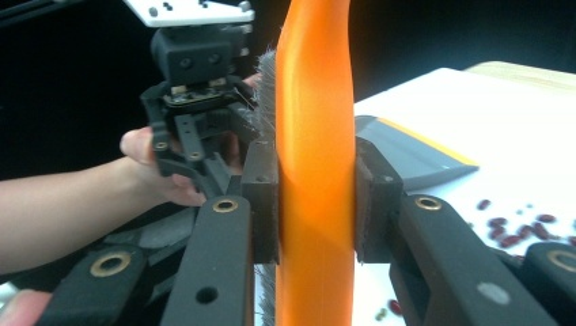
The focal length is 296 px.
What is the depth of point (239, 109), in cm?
20.6
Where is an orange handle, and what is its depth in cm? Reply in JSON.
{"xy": [315, 155], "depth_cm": 8.1}
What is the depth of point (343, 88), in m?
0.081
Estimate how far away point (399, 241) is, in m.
0.074
